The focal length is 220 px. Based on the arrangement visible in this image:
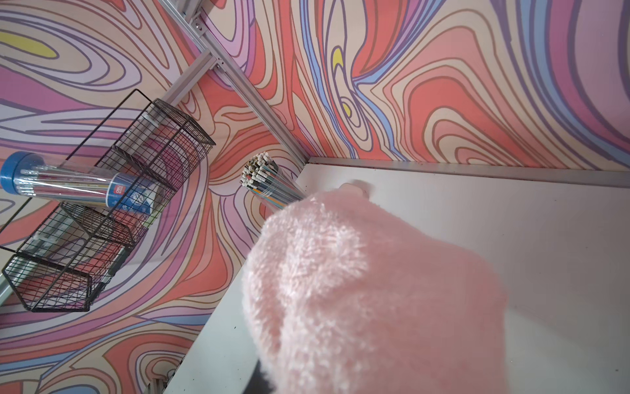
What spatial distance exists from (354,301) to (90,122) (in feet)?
2.04

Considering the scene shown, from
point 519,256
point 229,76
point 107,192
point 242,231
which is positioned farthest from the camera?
point 242,231

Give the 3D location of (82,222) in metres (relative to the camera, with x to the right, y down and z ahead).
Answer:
(-0.442, 0.047, 0.439)

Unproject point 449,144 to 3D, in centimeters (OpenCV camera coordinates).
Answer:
(25.9, -8.7, 39.3)

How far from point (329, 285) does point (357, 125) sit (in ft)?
1.59

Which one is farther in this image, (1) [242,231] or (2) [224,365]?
(1) [242,231]

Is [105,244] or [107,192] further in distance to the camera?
[105,244]

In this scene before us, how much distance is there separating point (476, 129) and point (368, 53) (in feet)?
0.66

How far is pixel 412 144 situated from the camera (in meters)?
0.44

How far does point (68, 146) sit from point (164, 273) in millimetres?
330

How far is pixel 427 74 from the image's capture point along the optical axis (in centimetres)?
32.7

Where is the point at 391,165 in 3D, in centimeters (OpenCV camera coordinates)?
(19.9, -6.6, 50.2)

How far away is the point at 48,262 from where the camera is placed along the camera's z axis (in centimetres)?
41.8

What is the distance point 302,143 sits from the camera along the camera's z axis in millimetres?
718

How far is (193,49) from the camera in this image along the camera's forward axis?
1.778 feet

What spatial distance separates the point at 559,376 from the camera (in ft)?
0.70

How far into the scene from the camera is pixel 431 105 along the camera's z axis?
14.11 inches

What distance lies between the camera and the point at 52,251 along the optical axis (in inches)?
16.66

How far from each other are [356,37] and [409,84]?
0.11 meters

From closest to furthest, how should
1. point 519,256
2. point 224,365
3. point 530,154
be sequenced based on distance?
point 519,256 < point 530,154 < point 224,365

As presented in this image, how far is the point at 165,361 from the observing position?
60.5 centimetres

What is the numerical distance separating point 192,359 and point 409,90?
721 millimetres

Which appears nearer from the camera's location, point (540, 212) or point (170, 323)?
point (540, 212)
